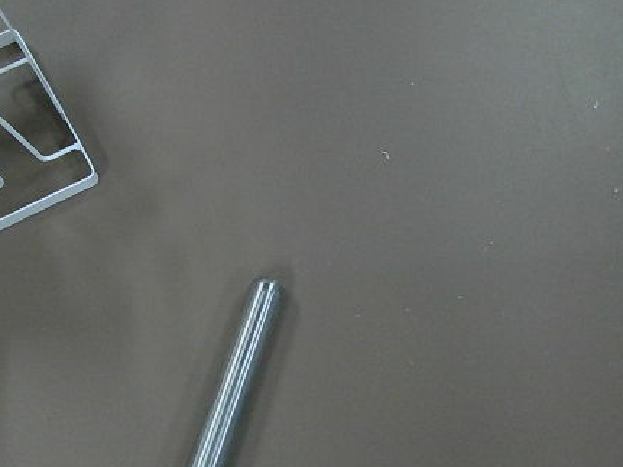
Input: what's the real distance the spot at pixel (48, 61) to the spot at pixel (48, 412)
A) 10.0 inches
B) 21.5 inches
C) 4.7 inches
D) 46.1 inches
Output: A
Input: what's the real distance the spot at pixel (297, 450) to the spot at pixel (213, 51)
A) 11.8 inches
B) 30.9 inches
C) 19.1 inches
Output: A
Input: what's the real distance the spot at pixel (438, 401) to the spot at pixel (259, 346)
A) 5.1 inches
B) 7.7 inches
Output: A
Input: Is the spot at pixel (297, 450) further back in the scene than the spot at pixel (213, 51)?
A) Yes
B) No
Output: B
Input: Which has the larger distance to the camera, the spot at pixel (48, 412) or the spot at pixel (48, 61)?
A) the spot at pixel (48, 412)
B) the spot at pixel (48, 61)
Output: B
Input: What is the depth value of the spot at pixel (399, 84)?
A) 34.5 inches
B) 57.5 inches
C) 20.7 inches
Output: C
